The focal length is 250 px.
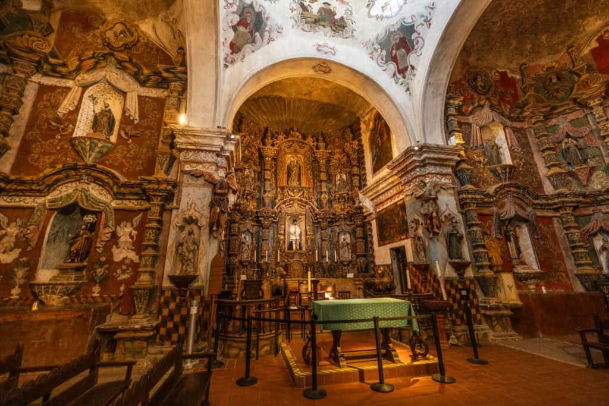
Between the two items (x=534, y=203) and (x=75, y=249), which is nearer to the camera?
(x=75, y=249)

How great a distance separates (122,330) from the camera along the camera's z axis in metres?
4.89

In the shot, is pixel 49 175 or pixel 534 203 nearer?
pixel 49 175

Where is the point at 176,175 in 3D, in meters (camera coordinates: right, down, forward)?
(-3.16, -0.68, 6.29)

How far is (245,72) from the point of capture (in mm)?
7195

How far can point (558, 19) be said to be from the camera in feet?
26.4

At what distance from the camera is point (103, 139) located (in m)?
6.21

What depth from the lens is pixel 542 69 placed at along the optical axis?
8836 mm

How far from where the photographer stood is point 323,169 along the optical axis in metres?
12.8

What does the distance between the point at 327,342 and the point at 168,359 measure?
3.60 meters

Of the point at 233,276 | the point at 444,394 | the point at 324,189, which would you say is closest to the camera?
the point at 444,394

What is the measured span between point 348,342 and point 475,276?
13.2 ft

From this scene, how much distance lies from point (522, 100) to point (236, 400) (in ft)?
39.4

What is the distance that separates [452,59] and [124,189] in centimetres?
969

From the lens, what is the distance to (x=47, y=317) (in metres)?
4.43

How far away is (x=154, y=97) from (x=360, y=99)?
808 cm

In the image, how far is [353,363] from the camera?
13.5 feet

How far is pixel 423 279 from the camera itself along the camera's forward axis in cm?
696

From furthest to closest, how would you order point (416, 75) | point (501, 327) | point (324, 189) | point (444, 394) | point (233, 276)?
point (324, 189), point (233, 276), point (416, 75), point (501, 327), point (444, 394)

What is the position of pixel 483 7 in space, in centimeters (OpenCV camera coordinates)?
(480, -523, 679)

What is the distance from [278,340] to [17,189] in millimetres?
6489

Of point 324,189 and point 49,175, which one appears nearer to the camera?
point 49,175

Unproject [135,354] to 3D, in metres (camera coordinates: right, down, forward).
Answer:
(-3.29, 2.96, 4.95)
